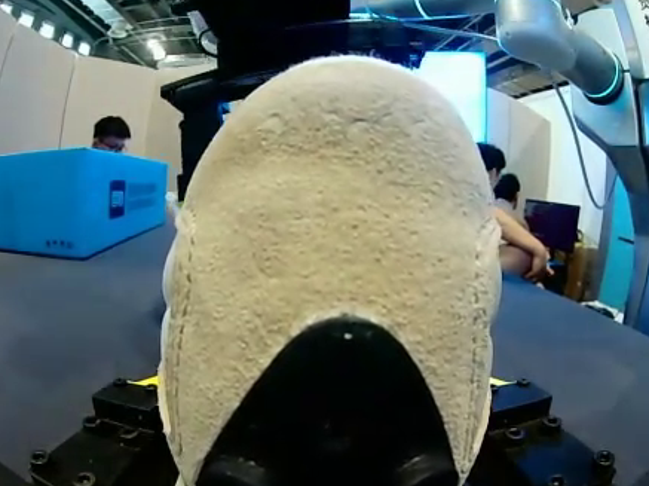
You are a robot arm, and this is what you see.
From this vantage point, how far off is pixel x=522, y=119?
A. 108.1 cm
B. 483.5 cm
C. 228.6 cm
C

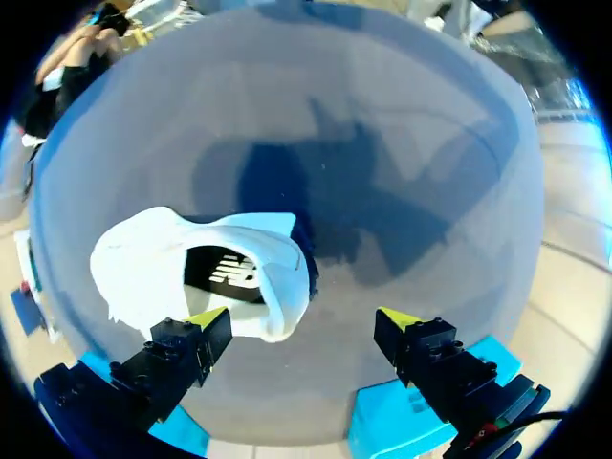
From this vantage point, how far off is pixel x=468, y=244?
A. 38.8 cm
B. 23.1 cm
B

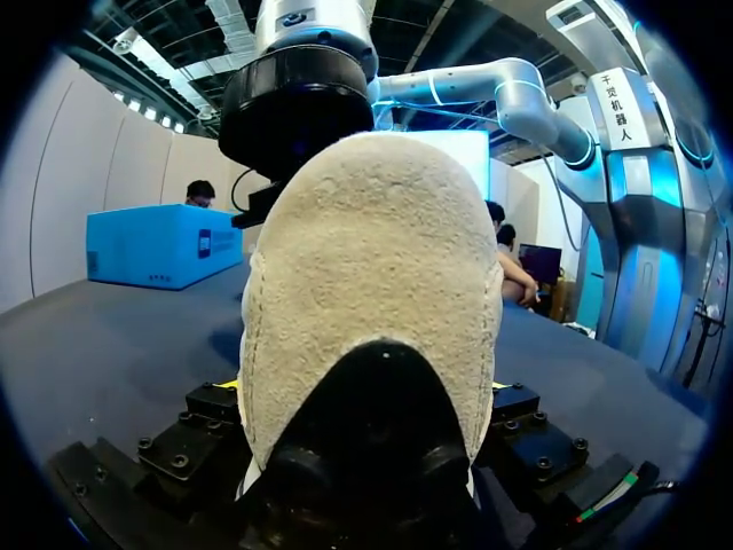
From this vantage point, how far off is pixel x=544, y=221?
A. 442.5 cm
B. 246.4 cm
B

